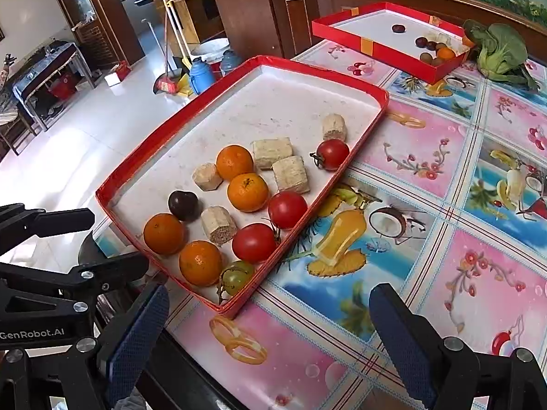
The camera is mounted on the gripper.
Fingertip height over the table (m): 0.082
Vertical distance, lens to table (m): 0.204
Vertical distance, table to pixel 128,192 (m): 0.017
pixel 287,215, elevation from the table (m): 0.024
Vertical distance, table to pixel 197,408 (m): 0.000
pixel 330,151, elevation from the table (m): 0.027
